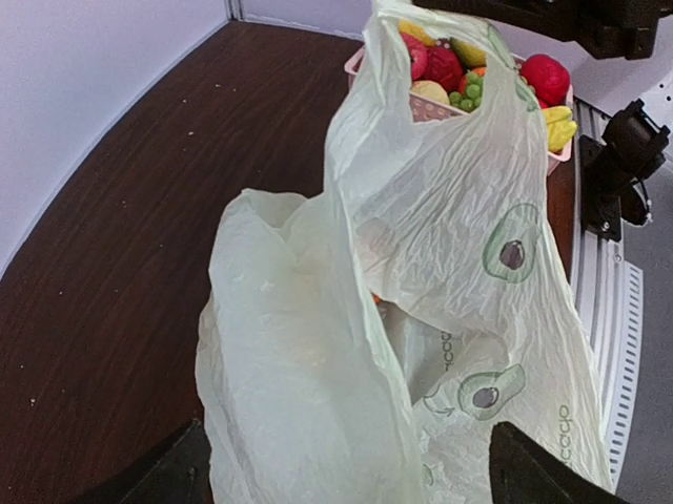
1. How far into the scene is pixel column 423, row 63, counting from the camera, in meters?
0.382 m
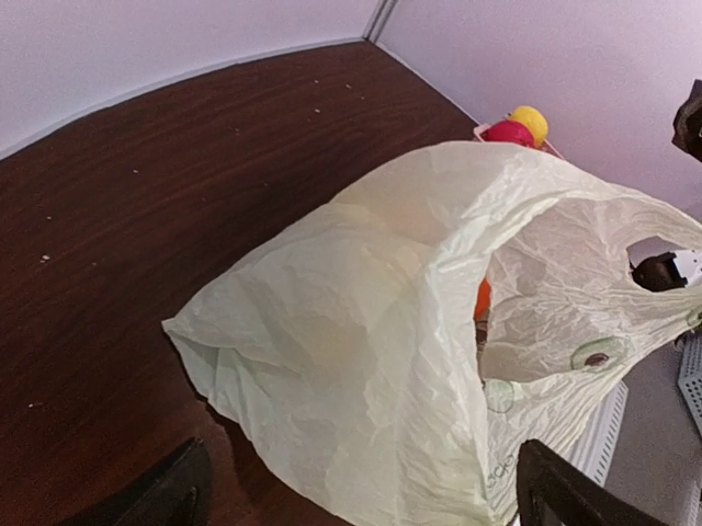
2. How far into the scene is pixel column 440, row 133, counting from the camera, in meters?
0.611 m
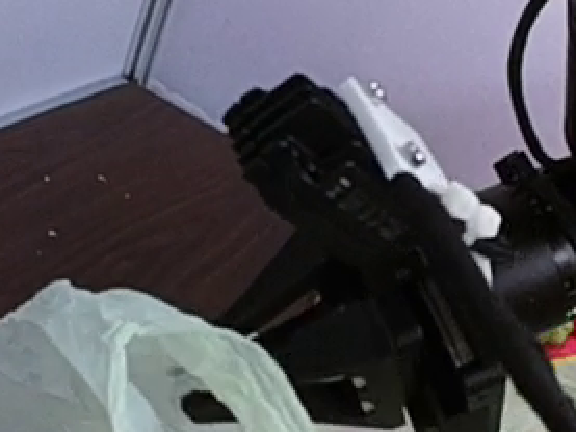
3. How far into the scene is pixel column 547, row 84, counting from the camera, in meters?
0.742 m
